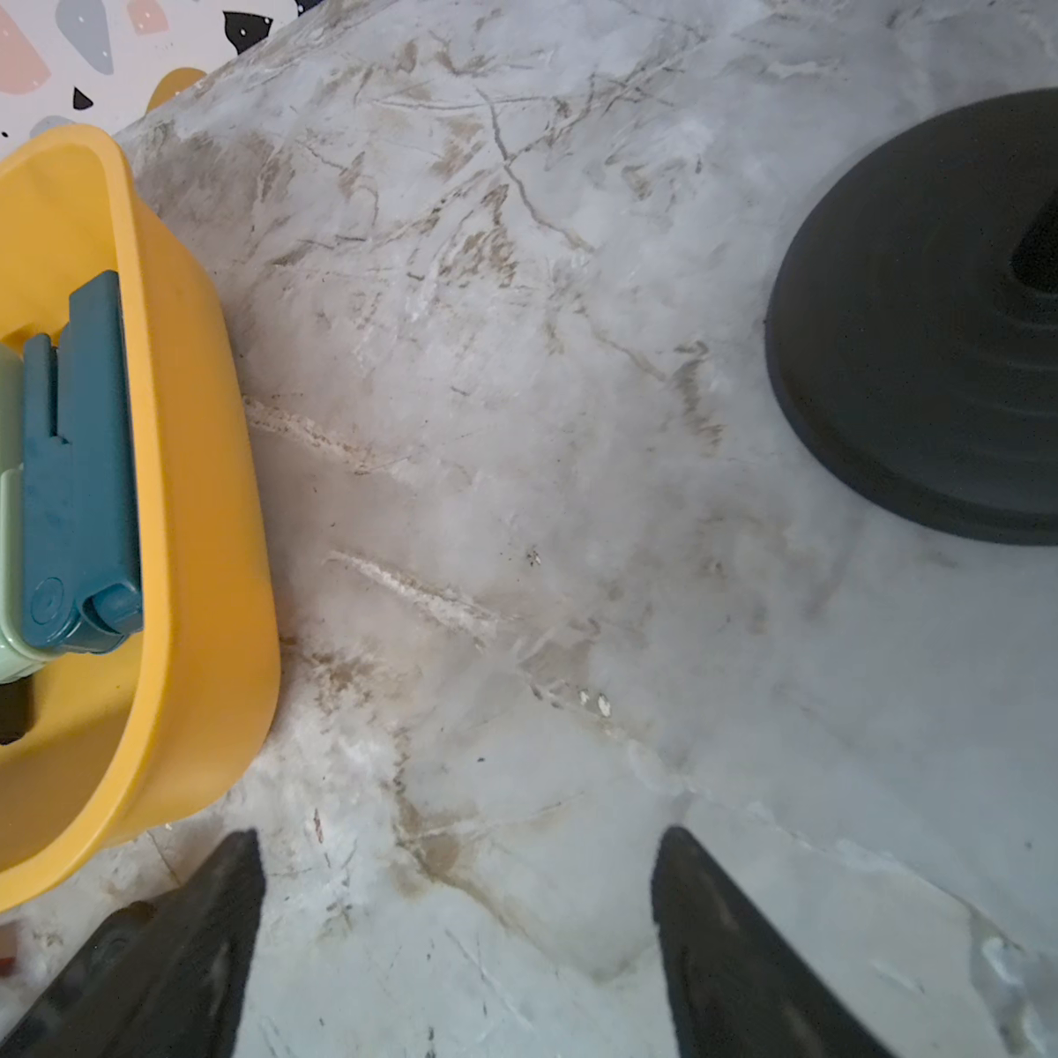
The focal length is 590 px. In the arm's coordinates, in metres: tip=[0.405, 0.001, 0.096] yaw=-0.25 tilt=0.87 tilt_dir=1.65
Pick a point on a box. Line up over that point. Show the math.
Box: at (211, 548)
Spot straight below the gripper: (565, 819)
Gap right in the image ≈ -0.088 m
Gap up in the image ≈ 0.067 m
Image right, in the arm's axes = (cos(yaw), sin(yaw)) = (cos(-0.25), sin(-0.25)) = (0.969, -0.247)
Image up, in the arm's axes = (-sin(yaw), cos(yaw)) = (0.247, 0.969)
Move = gap right × image right + gap up × image up = -0.088 × (0.969, -0.247) + 0.067 × (0.247, 0.969) = (-0.069, 0.087) m
Goal = tip + move = (0.405, 0.001) + (-0.069, 0.087) = (0.336, 0.088) m
Length of the move = √((-0.069)² + 0.087²) = 0.111 m
Lined up before the move (within 0.02 m)? 0.111 ≥ 0.02, so no
